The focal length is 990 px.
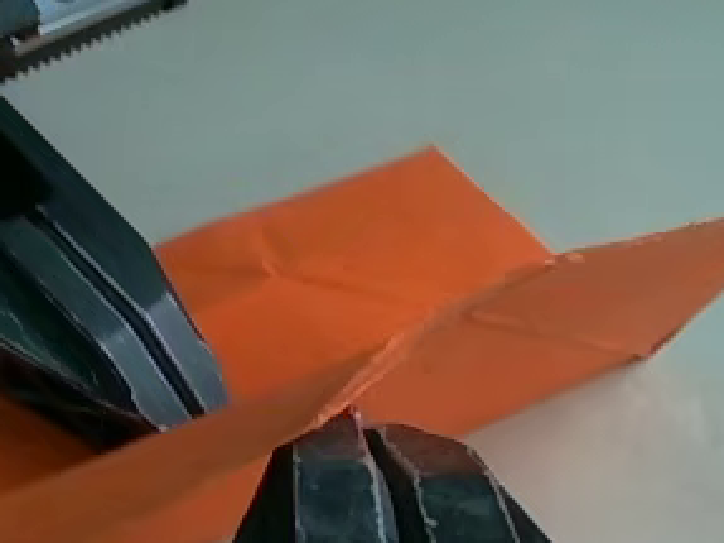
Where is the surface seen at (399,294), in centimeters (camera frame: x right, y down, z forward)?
(0.7, 0.5, 19.1)

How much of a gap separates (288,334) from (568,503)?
0.06 meters

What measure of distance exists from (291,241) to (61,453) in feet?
0.21

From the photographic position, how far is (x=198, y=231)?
203 millimetres

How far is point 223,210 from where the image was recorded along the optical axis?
20.8cm

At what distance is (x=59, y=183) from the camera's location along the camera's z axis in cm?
15.6

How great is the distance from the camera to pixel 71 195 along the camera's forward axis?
15.6 centimetres

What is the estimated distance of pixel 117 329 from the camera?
0.468 feet

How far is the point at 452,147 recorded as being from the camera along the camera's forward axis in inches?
8.76

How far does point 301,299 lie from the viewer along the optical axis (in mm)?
190

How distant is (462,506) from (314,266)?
0.406 feet

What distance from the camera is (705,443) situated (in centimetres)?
15.9

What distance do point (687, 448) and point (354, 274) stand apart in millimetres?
70

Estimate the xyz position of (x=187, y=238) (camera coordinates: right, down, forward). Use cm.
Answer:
(-3.6, -0.7, 20.2)

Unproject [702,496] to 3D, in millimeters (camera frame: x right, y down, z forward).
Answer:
(52, 34, 151)

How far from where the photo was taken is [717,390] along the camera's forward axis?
6.55 inches
